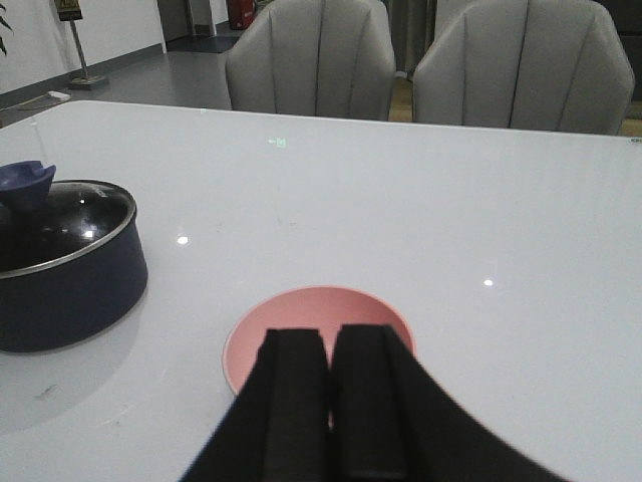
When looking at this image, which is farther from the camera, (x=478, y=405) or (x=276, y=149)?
(x=276, y=149)

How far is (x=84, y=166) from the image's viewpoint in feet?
2.608

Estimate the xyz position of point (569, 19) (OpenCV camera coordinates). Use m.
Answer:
(0.574, -0.480, 1.140)

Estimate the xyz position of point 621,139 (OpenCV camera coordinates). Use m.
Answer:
(0.488, -0.145, 0.801)

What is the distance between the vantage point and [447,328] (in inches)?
17.40

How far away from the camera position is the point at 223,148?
838 millimetres

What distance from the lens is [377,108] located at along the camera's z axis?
1.280m

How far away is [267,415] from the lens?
0.284 ft

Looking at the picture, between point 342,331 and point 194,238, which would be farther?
point 194,238

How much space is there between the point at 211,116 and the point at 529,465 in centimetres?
97.3

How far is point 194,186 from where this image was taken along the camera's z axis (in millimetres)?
716

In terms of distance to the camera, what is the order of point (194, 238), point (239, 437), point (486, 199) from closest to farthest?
1. point (239, 437)
2. point (194, 238)
3. point (486, 199)

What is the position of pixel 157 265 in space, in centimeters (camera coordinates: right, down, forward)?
(-17.6, 4.0, 54.4)

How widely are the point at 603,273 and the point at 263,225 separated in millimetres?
375

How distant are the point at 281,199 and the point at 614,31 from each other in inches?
35.94

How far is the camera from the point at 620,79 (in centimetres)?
105.0

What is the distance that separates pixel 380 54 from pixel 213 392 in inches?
41.64

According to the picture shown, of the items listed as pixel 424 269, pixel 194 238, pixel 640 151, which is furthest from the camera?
pixel 640 151

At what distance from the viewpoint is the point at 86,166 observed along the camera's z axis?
0.795 metres

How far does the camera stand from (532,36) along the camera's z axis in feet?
3.892

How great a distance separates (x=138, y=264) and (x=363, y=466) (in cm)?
44.8

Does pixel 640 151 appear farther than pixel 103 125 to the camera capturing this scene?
No
